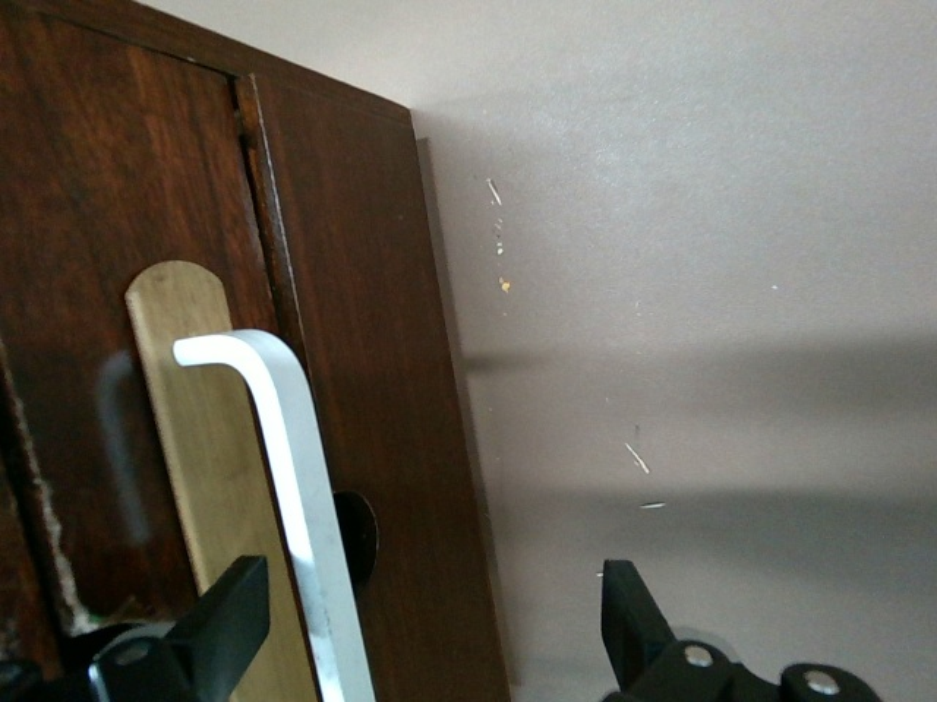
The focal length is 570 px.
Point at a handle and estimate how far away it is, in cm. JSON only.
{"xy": [295, 483], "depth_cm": 14.4}
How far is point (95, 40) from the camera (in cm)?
14.7
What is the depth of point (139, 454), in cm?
14.4
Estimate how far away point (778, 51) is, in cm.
21.3
